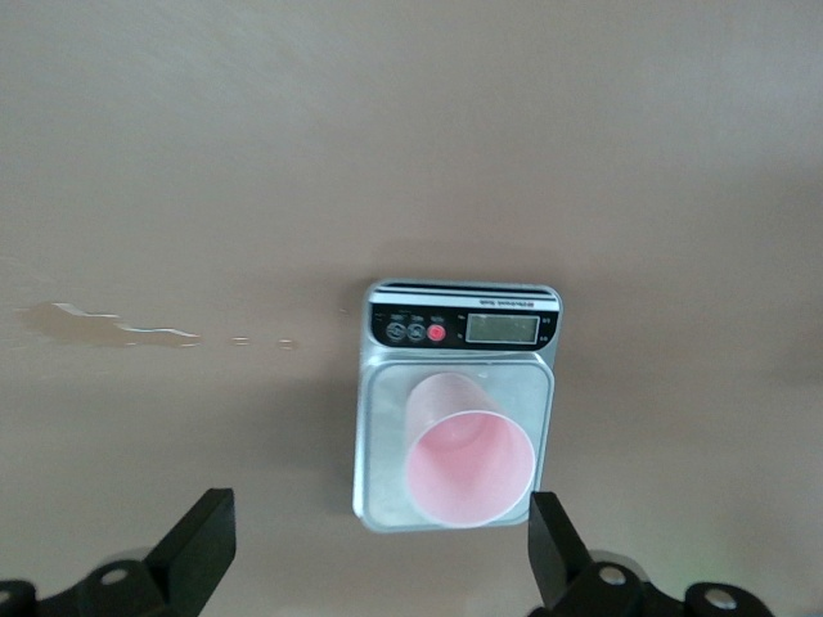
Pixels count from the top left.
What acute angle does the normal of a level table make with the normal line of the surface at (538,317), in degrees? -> 7 deg
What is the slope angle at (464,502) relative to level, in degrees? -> 59 deg
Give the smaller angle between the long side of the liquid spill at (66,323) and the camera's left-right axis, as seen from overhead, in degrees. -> 18 deg
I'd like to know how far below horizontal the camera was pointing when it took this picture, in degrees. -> 71 deg
